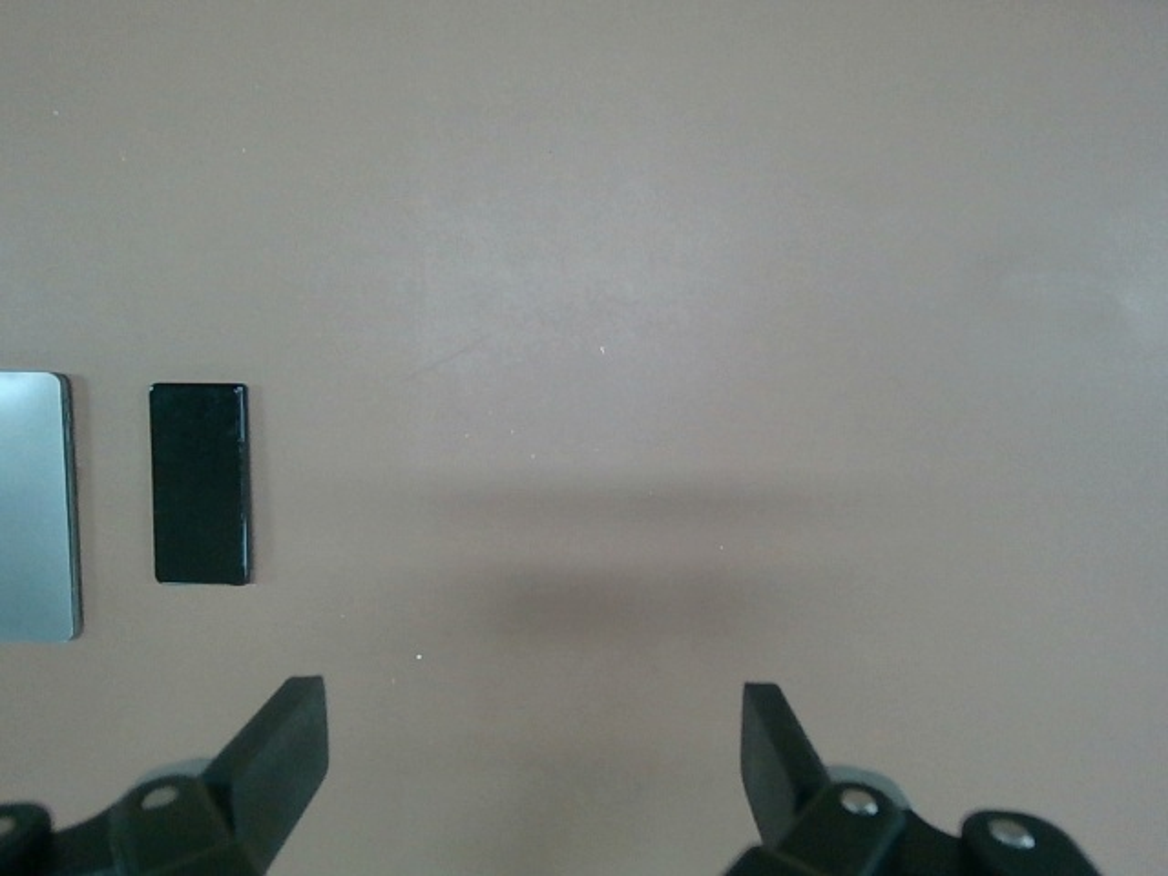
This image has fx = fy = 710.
Query: Determine whether the phone located at 201,466 is wider than 51 millimetres. True or false?
Result: true
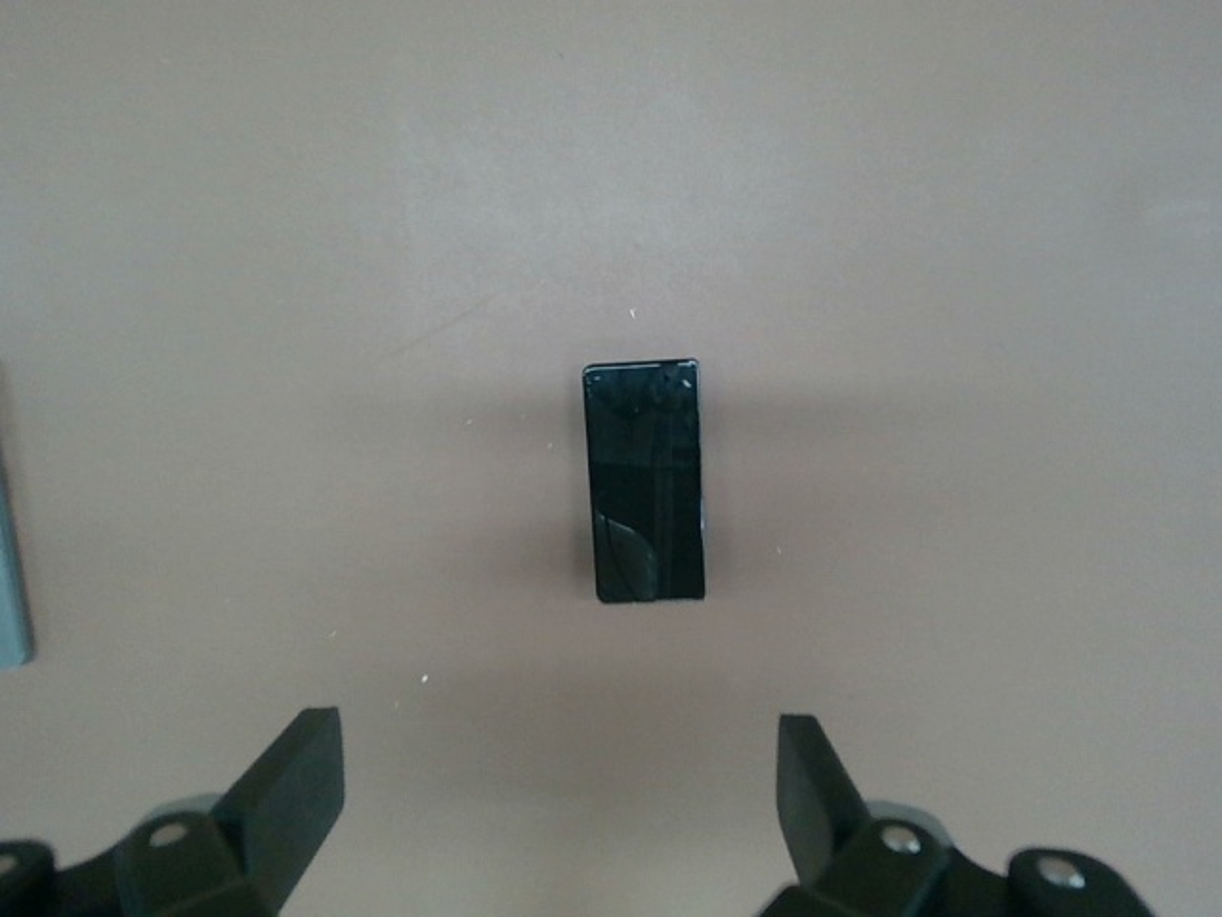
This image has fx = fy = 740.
Query: Determine whether the black phone is wider than 100 millimetres. True or false?
Result: false
